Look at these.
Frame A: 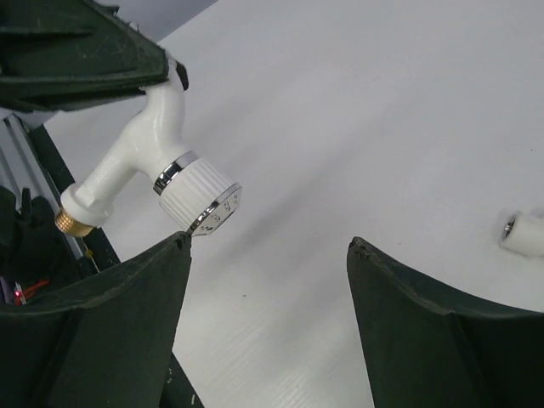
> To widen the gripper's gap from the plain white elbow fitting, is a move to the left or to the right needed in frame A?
Left.
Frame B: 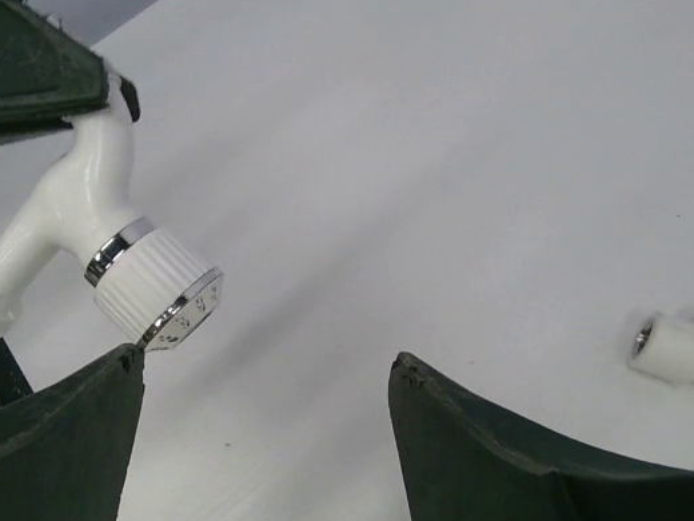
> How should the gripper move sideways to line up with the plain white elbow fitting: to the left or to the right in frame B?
Right.
